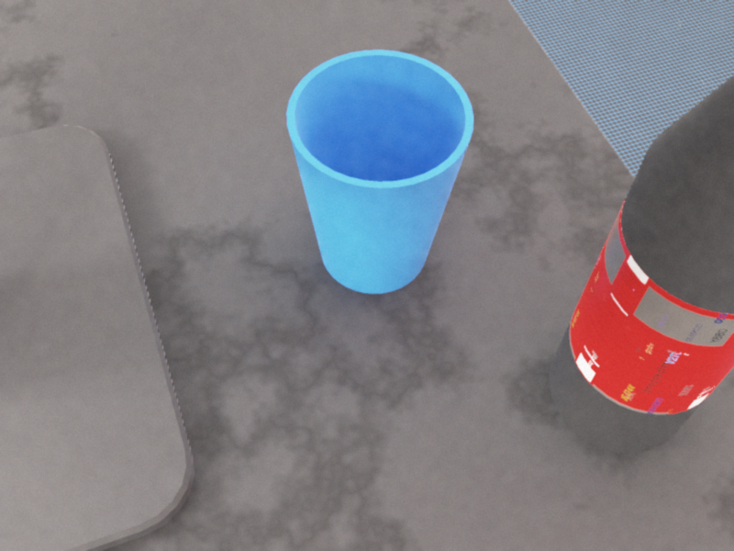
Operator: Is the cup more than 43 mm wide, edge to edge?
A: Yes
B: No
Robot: A
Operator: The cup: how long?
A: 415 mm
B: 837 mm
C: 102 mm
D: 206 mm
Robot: C
